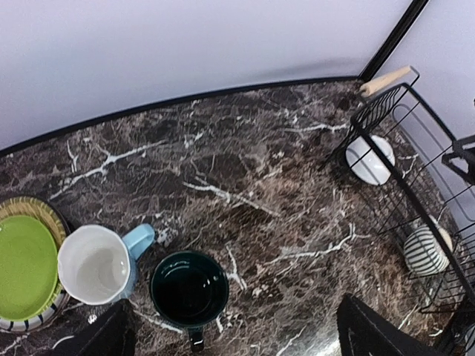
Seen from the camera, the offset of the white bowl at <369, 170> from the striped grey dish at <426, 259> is 8.5 centimetres to the left, 16.0 centimetres up and 8.8 centimetres forward.
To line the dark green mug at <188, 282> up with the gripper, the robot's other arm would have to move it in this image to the right.
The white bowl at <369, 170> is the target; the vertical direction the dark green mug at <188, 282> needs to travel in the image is up.
